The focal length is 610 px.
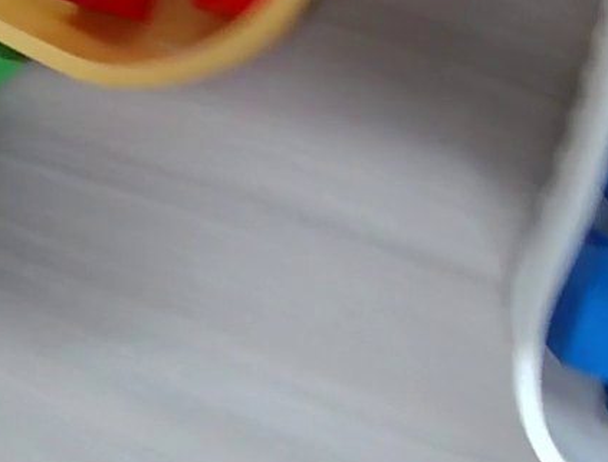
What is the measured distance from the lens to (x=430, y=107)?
0.203 metres

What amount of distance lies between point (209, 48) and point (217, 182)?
0.077 metres

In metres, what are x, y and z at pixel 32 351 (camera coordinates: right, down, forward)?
(-0.113, 0.049, 0.234)

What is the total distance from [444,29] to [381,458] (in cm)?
15.8

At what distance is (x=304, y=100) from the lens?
0.208 meters

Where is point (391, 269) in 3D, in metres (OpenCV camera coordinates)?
(0.031, 0.013, 0.211)

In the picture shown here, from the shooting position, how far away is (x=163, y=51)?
20.6cm

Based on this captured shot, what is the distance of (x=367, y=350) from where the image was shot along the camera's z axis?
0.215 m

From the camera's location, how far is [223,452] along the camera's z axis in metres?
0.227

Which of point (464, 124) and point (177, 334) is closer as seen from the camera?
point (464, 124)

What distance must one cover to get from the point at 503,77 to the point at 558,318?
83mm

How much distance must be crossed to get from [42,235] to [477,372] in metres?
0.176

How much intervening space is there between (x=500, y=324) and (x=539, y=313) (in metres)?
0.068

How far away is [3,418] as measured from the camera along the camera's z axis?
0.788 ft

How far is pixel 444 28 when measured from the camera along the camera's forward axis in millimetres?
199

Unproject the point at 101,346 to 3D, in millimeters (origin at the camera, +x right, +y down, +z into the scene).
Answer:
(-80, 45, 229)

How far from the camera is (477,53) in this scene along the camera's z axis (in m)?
0.198

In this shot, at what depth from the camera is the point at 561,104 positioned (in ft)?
0.643

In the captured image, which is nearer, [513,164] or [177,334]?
[513,164]

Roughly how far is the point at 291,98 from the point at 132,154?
62 millimetres
